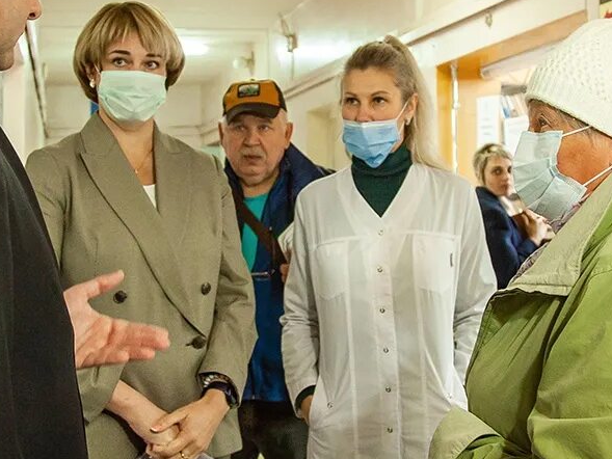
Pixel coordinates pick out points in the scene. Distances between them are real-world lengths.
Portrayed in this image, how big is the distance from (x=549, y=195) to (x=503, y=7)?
9.52ft

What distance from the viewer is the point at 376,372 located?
2031mm

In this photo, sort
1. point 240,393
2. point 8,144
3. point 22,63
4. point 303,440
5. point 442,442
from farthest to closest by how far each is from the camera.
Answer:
point 22,63 → point 303,440 → point 240,393 → point 442,442 → point 8,144

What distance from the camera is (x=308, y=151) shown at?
7.41 meters

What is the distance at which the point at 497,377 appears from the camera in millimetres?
1262

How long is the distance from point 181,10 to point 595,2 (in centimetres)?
483

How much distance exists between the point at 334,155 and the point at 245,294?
196 inches

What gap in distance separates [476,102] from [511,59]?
505 millimetres

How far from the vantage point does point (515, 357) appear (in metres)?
1.24

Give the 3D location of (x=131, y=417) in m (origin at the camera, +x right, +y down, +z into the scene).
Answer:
(-0.38, 0.40, 1.74)

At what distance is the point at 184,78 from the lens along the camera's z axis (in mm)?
11149

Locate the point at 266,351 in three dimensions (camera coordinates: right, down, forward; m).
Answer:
(-0.12, 0.36, 2.42)

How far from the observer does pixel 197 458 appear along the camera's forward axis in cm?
182

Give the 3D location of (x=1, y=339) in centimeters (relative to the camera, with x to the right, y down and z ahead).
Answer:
(-31, 11, 80)

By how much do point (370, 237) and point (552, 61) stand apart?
844mm

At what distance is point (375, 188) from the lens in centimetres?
218

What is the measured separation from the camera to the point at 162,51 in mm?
1979

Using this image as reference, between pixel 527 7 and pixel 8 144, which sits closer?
pixel 8 144

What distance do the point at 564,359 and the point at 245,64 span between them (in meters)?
8.66

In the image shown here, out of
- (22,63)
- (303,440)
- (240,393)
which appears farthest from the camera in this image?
(22,63)

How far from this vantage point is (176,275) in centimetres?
186

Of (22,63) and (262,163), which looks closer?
(262,163)

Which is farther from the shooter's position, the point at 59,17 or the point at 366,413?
the point at 59,17
